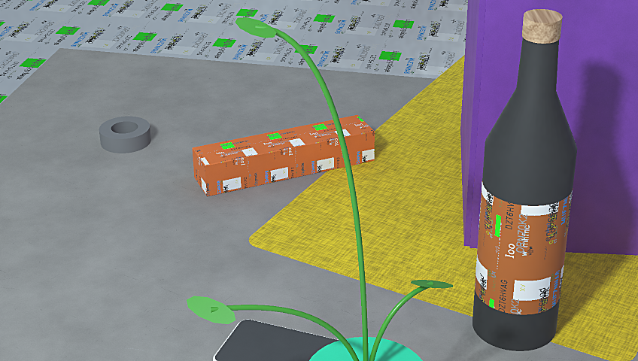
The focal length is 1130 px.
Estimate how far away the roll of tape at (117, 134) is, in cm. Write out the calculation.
True size ~ 5.9 cm
Endpoints: (99, 134), (150, 134)
Size in pixels = 150 - 99 = 51 px
Distance from the camera = focal length * true size / size in pixels = 1130 * 5.9 / 51 = 130.7 cm
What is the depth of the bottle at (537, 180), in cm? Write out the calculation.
True size ~ 7.5 cm
Endpoints: (482, 176), (573, 183)
Size in pixels = sqrt((573 - 482)**2 + (183 - 176)**2) = 91 px
Distance from the camera = focal length * true size / size in pixels = 1130 * 7.5 / 91 = 93.1 cm
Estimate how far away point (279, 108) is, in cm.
143.6
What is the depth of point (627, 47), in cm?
102.9
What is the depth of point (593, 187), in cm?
110.4
